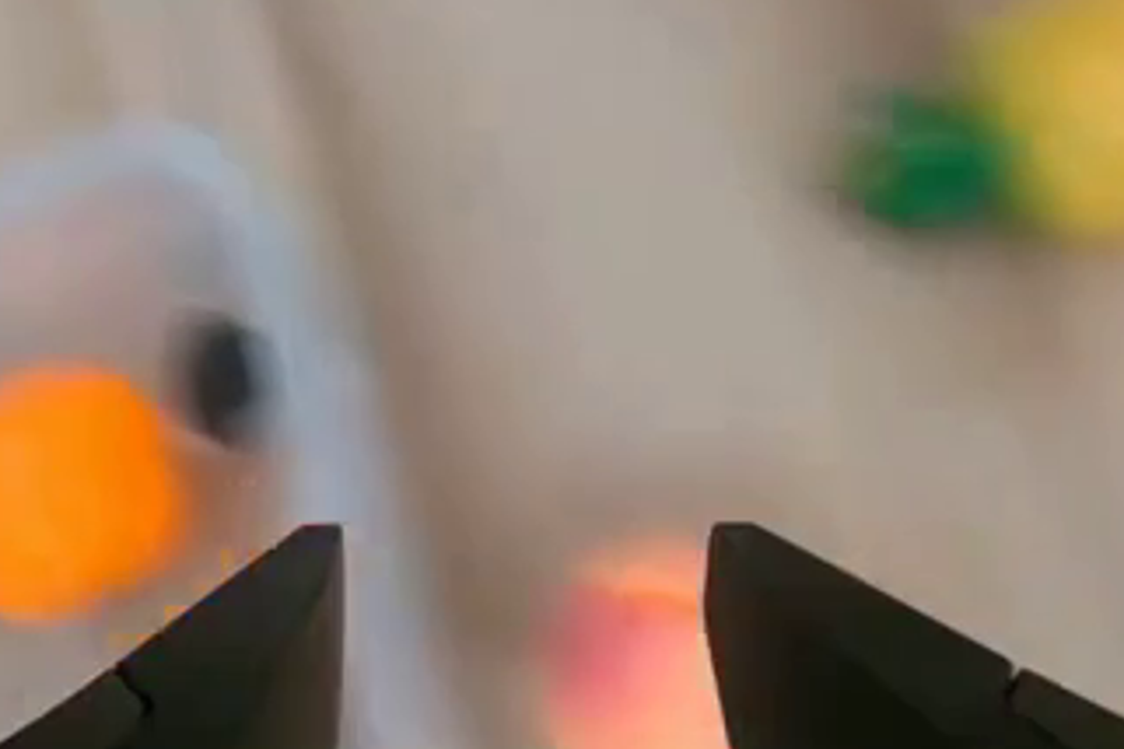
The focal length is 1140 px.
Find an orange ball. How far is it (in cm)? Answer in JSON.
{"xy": [50, 474], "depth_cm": 22.9}
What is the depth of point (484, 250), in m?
0.259
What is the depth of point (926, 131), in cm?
20.9
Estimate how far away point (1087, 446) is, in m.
0.220
